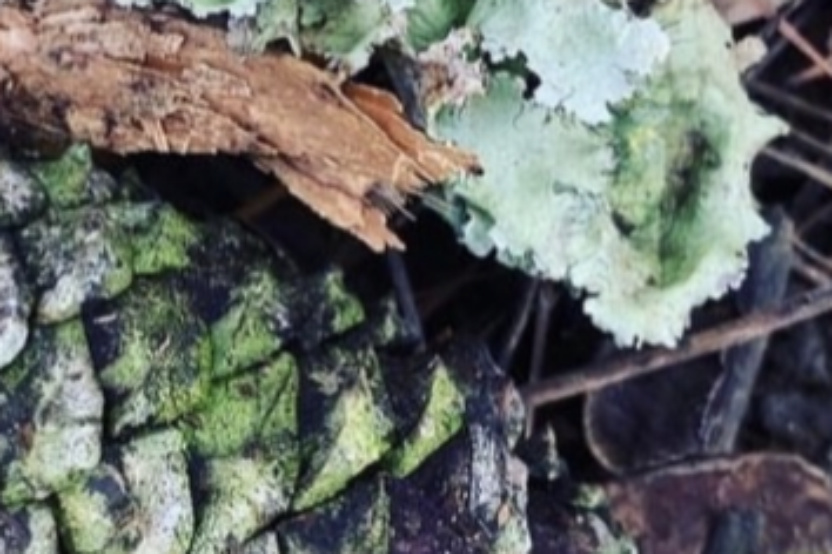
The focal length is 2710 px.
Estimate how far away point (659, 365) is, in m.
0.220
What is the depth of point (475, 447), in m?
0.200
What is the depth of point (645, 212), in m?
0.212
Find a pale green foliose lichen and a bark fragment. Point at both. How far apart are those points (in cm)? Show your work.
Pale green foliose lichen: pixel (624, 181), depth ≈ 21.0 cm
Bark fragment: pixel (142, 92), depth ≈ 20.3 cm
Gap in the image plane ≈ 3.8 cm
Depth gap = 21.0 - 20.3 = 0.7 cm
Distance = √(gap in the image plane² + depth gap²) = √(3.8² + 0.7²) = 3.9 cm
